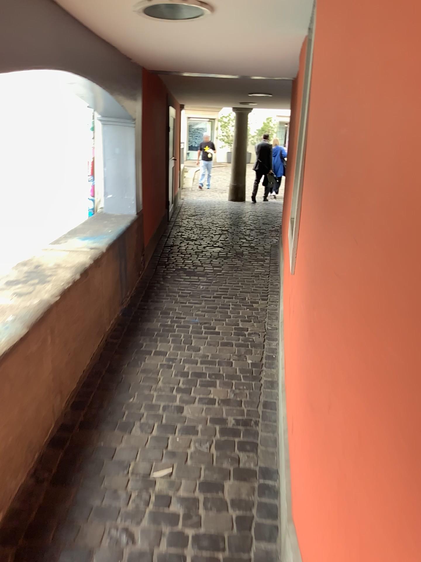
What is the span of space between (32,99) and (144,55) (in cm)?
153

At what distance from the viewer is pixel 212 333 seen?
339cm

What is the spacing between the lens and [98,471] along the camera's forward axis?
6.34 ft

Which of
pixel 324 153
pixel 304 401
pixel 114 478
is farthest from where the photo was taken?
pixel 114 478

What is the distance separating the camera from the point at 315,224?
1.35 metres

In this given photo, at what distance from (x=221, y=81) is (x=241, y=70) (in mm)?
549

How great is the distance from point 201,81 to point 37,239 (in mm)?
2343

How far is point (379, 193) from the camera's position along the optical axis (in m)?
0.79

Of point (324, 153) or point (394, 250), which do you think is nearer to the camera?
point (394, 250)

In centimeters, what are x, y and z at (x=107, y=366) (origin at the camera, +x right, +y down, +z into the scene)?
(-62, 56, 284)

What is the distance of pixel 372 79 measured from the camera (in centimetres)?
83

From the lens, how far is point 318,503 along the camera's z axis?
1157mm

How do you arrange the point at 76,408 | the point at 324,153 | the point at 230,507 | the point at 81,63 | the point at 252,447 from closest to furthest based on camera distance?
the point at 324,153
the point at 230,507
the point at 252,447
the point at 76,408
the point at 81,63

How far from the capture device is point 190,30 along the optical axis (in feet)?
8.71

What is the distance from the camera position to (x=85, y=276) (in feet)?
8.82

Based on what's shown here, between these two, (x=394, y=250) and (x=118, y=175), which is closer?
(x=394, y=250)

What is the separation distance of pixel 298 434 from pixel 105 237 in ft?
7.66

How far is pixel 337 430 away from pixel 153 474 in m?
1.15

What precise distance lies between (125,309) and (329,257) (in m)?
2.85

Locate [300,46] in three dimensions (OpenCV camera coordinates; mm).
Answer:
(612, -1540, 3148)

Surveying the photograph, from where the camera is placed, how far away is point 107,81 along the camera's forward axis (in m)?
3.17

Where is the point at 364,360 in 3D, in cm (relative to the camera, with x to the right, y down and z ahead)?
(28, 16, 85)

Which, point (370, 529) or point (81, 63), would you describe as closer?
point (370, 529)
